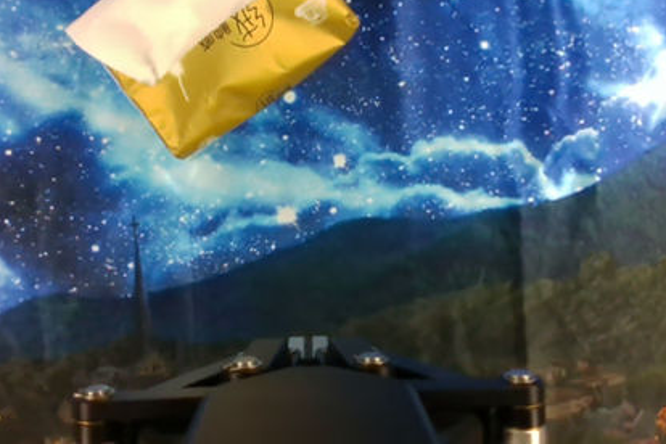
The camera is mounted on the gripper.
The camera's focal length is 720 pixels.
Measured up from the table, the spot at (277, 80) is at 4.7 centimeters.
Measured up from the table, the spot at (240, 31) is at 5.8 centimeters.
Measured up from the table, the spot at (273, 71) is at 5.0 centimeters.
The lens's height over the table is 46.2 centimeters.
